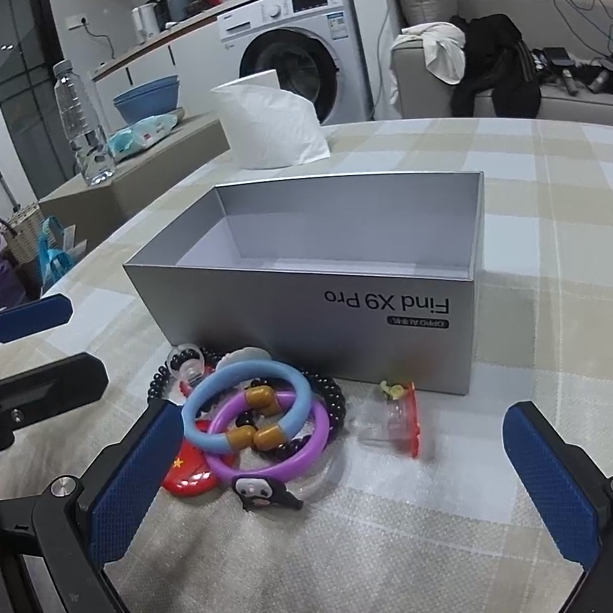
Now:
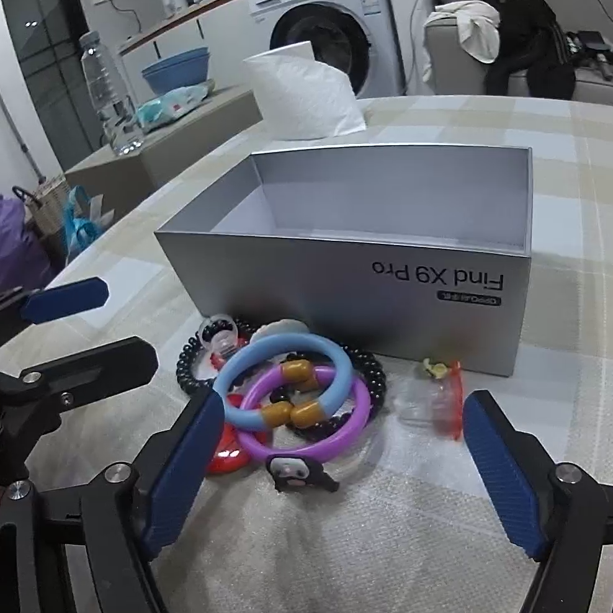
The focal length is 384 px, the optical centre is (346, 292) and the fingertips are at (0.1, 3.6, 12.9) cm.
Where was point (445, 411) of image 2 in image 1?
[401, 430]
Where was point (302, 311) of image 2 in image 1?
[264, 339]
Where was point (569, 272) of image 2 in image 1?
[525, 290]
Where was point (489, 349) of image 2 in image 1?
[442, 370]
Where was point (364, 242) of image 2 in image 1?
[319, 272]
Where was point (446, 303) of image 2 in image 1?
[396, 328]
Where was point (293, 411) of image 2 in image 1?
[255, 434]
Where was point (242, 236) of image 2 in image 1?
[206, 269]
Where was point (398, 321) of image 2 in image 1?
[351, 346]
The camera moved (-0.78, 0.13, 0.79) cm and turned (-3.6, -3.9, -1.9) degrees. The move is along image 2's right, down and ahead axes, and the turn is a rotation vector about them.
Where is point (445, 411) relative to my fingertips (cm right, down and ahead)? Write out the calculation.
In image 1: (401, 430)
Lens distortion: too large to triangulate
Depth by eye ≈ 13.5 cm
Right of the camera ≈ 3.7 cm
Down from the camera ≈ 4.4 cm
From the fingertips = (right, down, depth) − fingertips = (3.7, 4.4, 13.5) − (0.1, 3.6, 12.9) = (3.6, 0.8, 0.6) cm
If I closed now, would that point be between the fingertips? maybe
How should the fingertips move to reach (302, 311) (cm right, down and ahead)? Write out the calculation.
In image 1: (264, 339)
Lens distortion: too large to triangulate
Depth by eye ≈ 17.7 cm
Right of the camera = (x − centre x) × depth / focal length = (302 − 346) × 17.7 / 384 = -2.0 cm
Down from the camera = (y − centre y) × depth / focal length = (311 − 292) × 17.7 / 384 = 0.9 cm
From the fingertips = (right, down, depth) − fingertips = (-2.0, 0.9, 17.7) − (0.1, 3.6, 12.9) = (-2.1, -2.7, 4.8) cm
If I closed now, would that point be between the fingertips? no
